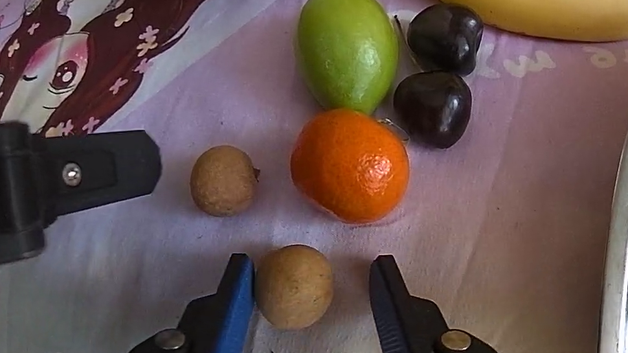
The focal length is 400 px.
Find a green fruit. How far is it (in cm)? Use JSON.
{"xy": [345, 35], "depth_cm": 13.0}
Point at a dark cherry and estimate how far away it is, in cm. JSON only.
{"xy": [431, 102], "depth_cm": 13.1}
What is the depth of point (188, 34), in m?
0.19
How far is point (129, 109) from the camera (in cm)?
17.6
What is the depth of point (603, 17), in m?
0.13
